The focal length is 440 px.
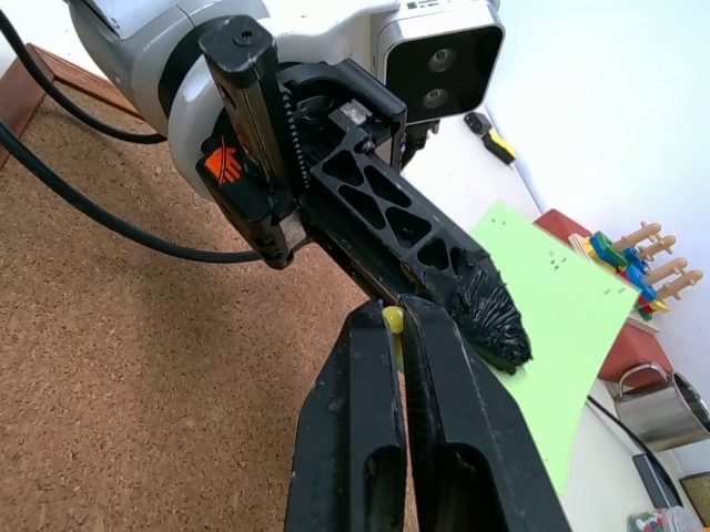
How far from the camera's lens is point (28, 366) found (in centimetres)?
15.5

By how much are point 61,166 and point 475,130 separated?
0.684m

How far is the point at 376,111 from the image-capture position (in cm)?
12.7

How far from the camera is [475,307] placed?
0.363 feet

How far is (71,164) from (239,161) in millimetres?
141

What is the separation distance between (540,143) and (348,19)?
0.775 metres

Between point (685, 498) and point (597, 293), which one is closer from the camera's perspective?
point (597, 293)

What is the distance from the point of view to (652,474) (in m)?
0.435

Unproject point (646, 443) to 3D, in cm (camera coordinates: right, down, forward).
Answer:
(32.3, 19.1, 47.2)

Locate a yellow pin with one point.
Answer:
(391, 319)

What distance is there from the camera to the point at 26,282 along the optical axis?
6.69 inches

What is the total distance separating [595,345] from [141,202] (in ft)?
0.705

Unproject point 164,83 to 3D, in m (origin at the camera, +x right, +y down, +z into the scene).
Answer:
(-0.057, -0.057, 0.133)

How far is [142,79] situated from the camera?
0.444ft

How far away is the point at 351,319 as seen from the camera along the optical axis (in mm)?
85

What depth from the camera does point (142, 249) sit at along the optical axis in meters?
0.212

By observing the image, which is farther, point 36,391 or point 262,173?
point 36,391
